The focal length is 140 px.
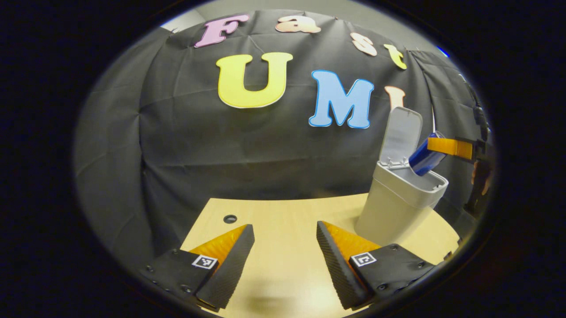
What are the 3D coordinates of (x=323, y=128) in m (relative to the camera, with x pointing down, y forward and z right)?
(-0.186, 0.632, 0.192)

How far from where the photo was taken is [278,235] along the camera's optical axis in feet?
1.40

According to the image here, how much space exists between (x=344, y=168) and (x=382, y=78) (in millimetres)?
697

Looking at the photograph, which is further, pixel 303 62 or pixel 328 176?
pixel 328 176

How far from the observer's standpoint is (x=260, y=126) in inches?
23.50

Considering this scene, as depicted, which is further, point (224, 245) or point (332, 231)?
point (332, 231)

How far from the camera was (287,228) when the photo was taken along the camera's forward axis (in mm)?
463

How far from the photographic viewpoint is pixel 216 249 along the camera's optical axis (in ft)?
0.27

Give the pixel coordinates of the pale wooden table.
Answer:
(283, 274)

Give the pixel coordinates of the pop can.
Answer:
[424, 158]

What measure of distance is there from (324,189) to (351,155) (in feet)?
0.85

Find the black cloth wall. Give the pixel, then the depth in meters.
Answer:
(199, 146), 0.580 meters

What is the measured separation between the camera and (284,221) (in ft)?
1.63

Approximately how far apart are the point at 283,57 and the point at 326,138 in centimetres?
50.3

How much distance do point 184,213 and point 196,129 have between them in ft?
1.95

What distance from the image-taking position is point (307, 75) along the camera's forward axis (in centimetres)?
53.1

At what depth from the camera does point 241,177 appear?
66.8 cm

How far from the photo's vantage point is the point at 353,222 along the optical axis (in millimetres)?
468

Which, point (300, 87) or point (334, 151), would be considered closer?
point (300, 87)

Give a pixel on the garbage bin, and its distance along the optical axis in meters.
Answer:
(395,208), 0.250 meters

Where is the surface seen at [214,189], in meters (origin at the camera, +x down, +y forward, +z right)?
(0.155, 0.665, -0.359)
